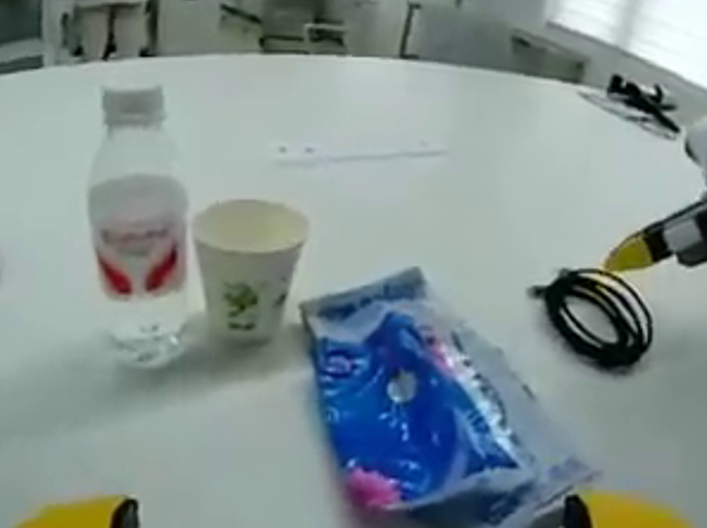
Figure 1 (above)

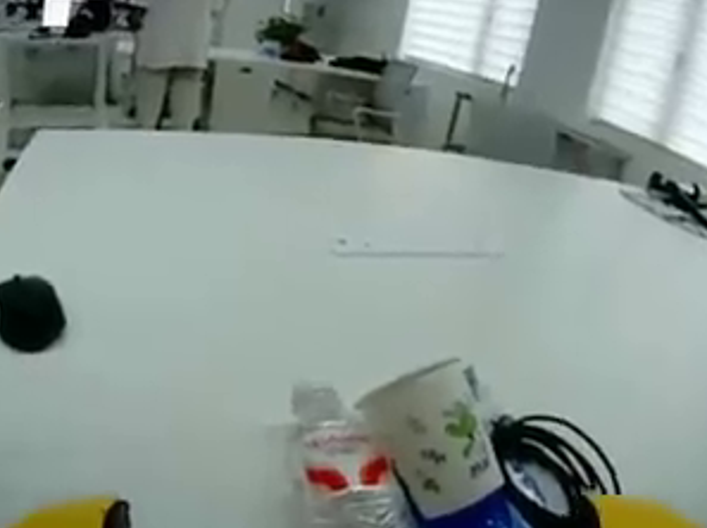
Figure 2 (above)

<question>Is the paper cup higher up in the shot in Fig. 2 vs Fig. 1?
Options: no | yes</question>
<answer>no</answer>
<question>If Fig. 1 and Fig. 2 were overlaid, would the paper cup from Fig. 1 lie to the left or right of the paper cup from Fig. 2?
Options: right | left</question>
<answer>left</answer>
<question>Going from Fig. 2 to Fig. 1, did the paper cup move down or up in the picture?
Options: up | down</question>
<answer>up</answer>
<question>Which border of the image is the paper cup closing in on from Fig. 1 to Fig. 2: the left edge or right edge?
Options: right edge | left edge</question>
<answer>right edge</answer>
